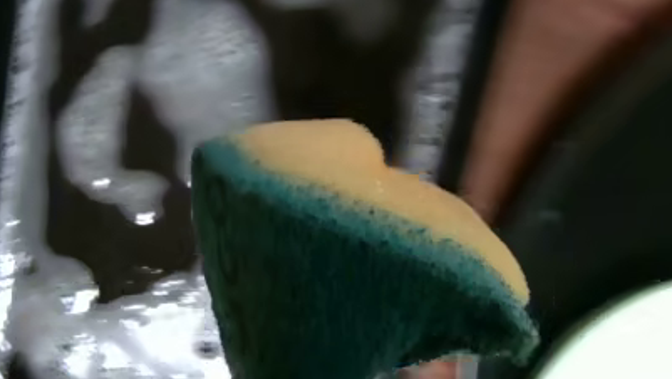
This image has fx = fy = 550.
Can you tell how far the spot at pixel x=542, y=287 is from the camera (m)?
0.247 m or so.
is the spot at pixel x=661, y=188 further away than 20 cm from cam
Yes
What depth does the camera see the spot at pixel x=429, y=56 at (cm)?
Depth: 22.3 cm.
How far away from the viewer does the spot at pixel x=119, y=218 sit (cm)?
About 22.2 cm.
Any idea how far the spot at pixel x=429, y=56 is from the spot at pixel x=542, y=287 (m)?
Straight line: 0.113 m.
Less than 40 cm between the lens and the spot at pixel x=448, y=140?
Yes
